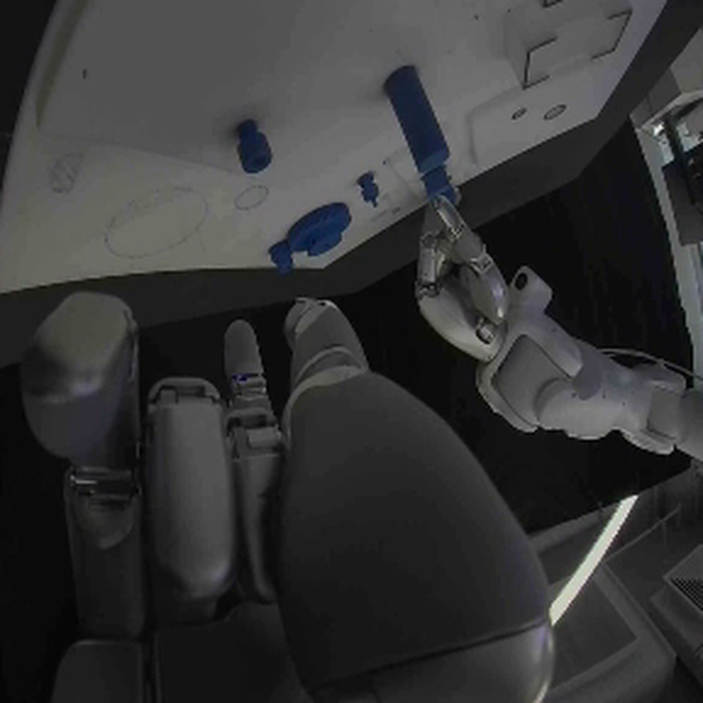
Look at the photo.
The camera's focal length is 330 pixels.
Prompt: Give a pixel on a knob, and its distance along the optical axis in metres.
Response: (316, 228), 0.266 m

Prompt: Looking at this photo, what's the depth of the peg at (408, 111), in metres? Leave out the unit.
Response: 0.130

